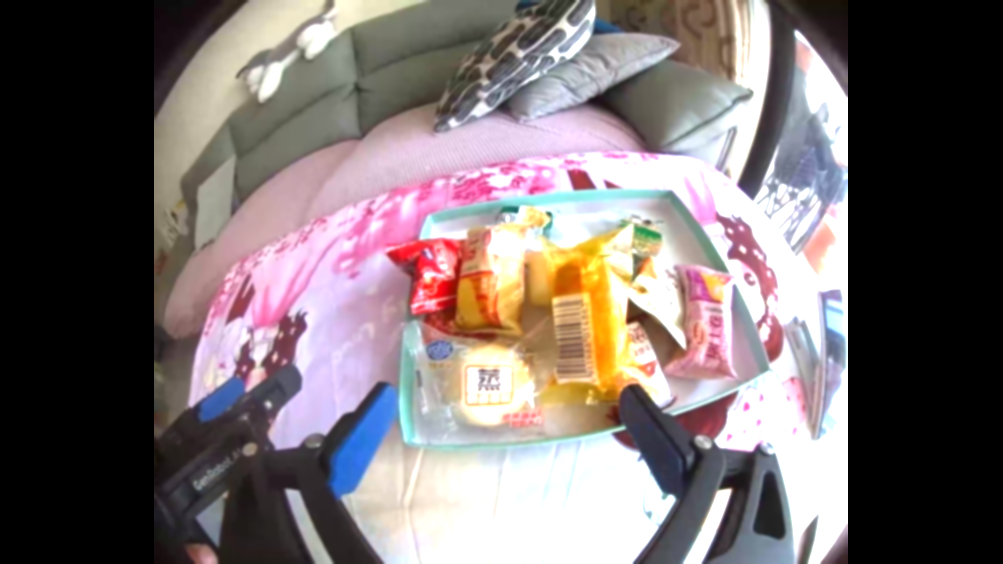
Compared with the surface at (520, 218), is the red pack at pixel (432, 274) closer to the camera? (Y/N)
Y
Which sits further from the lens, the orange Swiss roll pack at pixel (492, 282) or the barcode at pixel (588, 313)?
The orange Swiss roll pack
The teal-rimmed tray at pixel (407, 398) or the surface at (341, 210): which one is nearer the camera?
The teal-rimmed tray at pixel (407, 398)
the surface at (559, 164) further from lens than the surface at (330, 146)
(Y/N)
N
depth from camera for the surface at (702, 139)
13.1 inches
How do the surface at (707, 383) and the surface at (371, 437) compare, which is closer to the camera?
The surface at (371, 437)
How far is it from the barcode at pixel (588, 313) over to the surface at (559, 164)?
11.5 inches
